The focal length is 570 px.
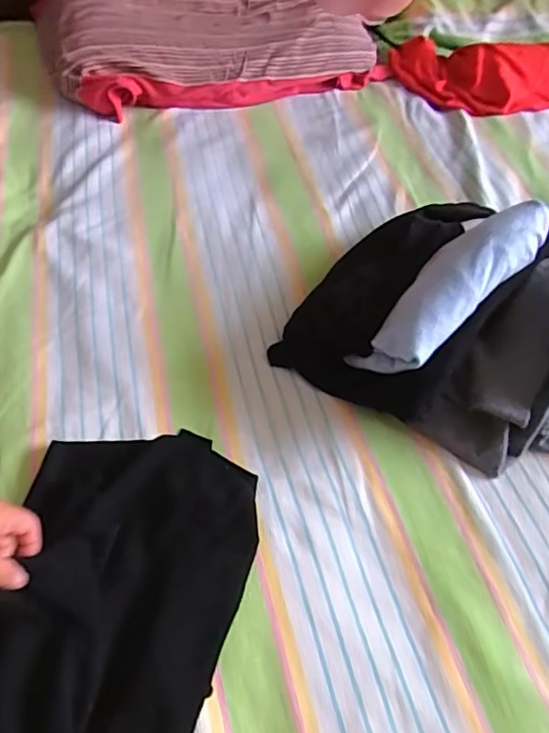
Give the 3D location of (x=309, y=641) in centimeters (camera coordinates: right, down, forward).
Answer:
(3.1, 24.0, 49.1)

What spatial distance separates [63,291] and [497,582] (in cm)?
59.9

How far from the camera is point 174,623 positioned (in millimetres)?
480

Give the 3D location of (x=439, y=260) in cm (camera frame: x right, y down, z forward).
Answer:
(17.5, -11.2, 62.4)

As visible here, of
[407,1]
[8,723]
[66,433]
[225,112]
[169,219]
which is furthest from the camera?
[407,1]

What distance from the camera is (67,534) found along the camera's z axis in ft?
1.664

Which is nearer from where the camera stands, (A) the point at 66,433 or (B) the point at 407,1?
(A) the point at 66,433

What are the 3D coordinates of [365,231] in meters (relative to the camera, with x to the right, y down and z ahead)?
(0.127, -0.188, 0.819)

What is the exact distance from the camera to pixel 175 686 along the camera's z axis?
45.4cm

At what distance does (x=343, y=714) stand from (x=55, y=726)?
22.8cm

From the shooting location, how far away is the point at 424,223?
2.347ft

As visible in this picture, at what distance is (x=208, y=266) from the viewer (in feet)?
2.602

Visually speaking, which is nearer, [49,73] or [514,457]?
[514,457]

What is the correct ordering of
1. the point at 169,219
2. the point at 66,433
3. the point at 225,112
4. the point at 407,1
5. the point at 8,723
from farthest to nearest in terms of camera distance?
the point at 407,1, the point at 225,112, the point at 169,219, the point at 66,433, the point at 8,723

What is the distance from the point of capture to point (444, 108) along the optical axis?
1.059m

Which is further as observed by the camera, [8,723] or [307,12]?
[307,12]

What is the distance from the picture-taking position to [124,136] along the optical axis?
0.959 m

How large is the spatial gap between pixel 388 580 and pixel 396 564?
0.019 metres

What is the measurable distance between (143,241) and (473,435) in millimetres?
506

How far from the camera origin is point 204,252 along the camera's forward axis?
2.648 feet

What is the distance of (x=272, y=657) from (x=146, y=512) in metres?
0.170

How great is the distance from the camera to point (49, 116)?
0.965 m

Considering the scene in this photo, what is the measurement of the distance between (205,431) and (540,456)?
36.1cm
